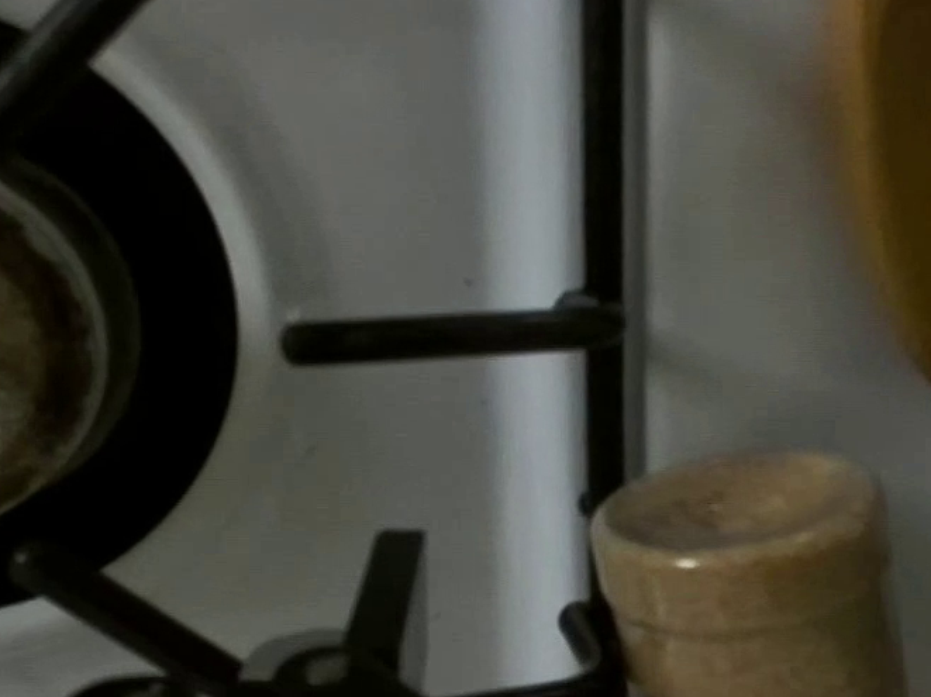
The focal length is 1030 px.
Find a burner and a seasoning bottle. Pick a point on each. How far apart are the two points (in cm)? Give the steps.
Burner: at (37, 449), depth: about 16.3 cm
Seasoning bottle: at (738, 541), depth: about 14.6 cm
Offset across the image: about 10.8 cm
Depth offset = 16.3 - 14.6 = 1.7 cm
Total distance = sqrt(offset across the image^2 + depth offset^2) = sqrt(10.8^2 + 1.7^2) = 10.9 cm
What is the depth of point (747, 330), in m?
0.179
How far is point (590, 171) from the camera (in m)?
0.170
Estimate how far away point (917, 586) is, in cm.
20.2
